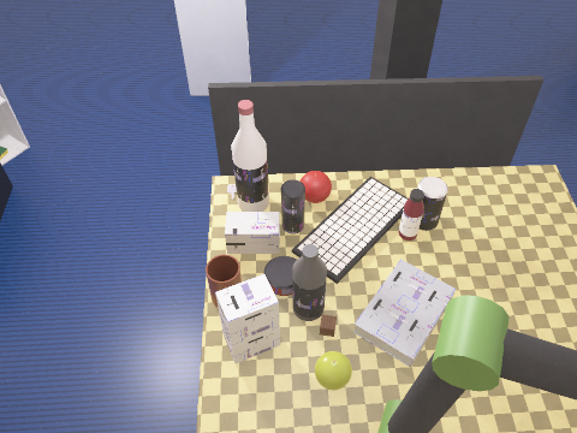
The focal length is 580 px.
Looking at this photo, is the keyboard at column 355, row 226 or the spot at pixel column 259, row 350 farther from where the picture was taken? keyboard at column 355, row 226
Roughly how far is the mug at column 222, row 272 from the bottle at column 250, row 162 in the actual scene? (Unit: feet) Number only. 0.8
Can you tell if the book at column 404, row 312 is closer to the camera than the spot at pixel column 519, row 129? Yes
Which has the larger distance to the camera, the spot at pixel column 192, row 144 or the mug at column 222, row 272? spot at pixel column 192, row 144
Which is further off, the spot at pixel column 153, row 203 or the bottle at column 250, row 162? spot at pixel column 153, row 203
Please determine whether the spot at pixel column 320, row 229 is closer to the camera than the spot at pixel column 75, row 205. Yes
